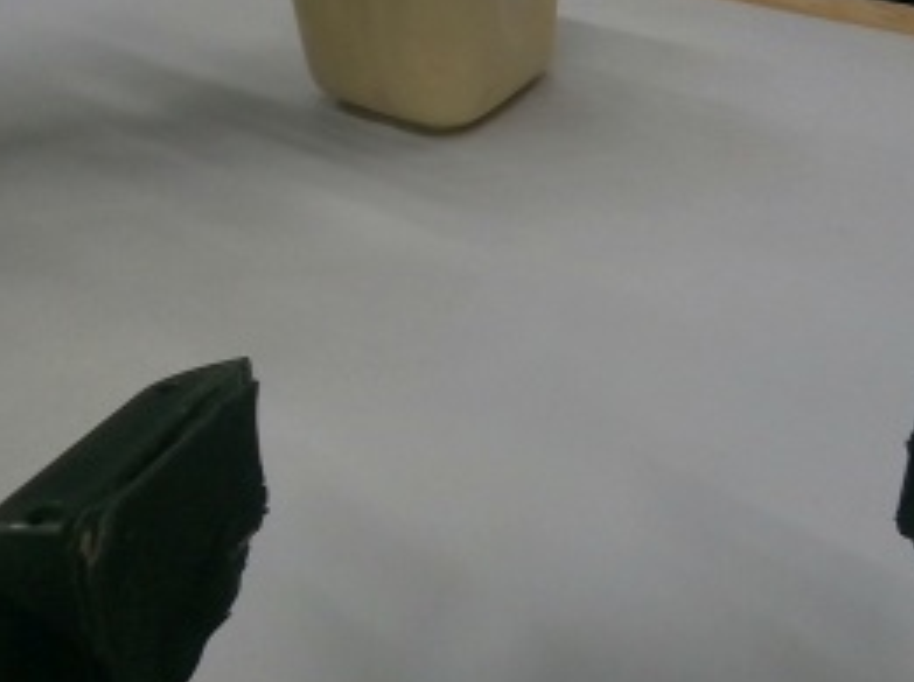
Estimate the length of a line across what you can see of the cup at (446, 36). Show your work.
Real span ≈ 9.5 cm
Endpoints: (302, 36), (551, 36)
Apparent span = 551 − 302 = 249 px
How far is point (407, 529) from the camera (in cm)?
16.9
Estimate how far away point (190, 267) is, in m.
0.238
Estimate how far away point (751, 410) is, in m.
0.191
